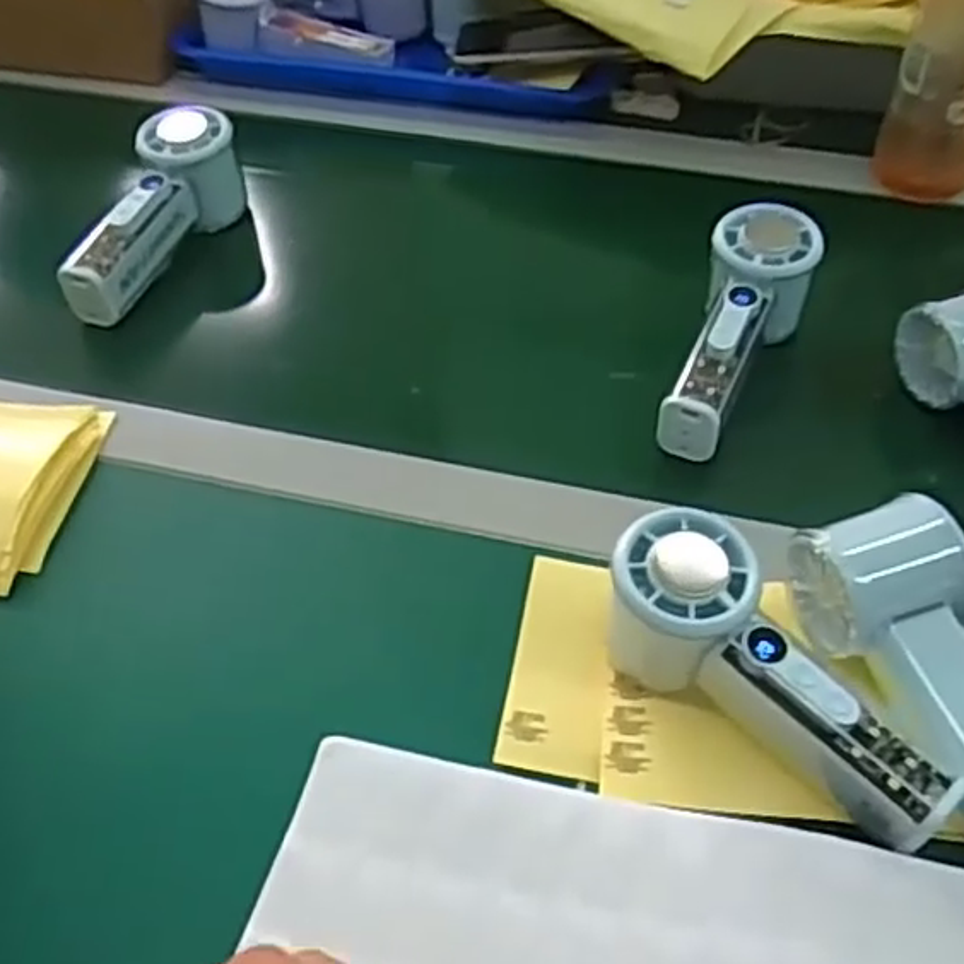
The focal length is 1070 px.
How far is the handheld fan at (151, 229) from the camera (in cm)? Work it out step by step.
Endpoints: (58, 283), (233, 134)
Physical span ≈ 14.0 cm
Span in pixels = √((233 - 58)² + (283 - 134)²) = 230 px
Distance = focal length × physical span / span in pixels = 1070 × 14.0 / 230 = 65.1 cm
